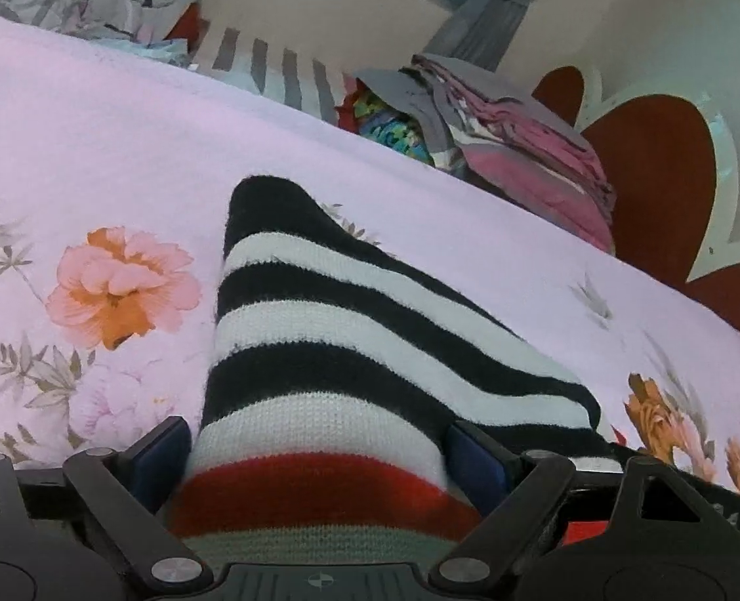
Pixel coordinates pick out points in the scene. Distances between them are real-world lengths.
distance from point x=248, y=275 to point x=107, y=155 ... 0.127 meters
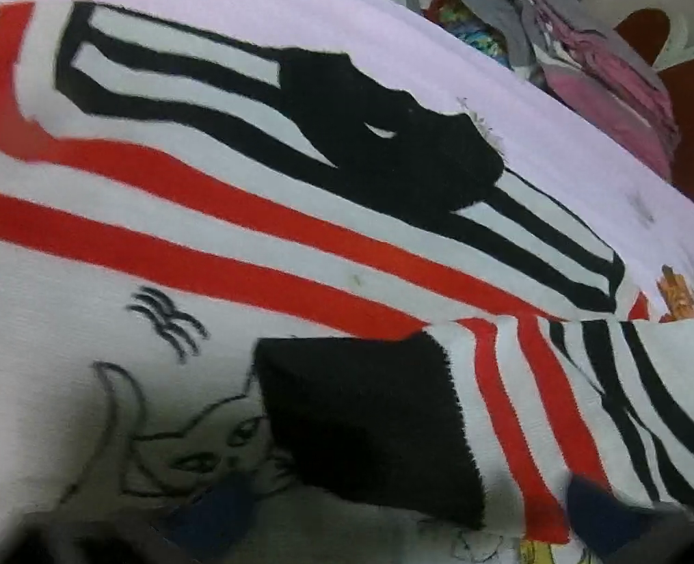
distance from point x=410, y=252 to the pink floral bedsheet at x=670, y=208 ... 0.455 meters
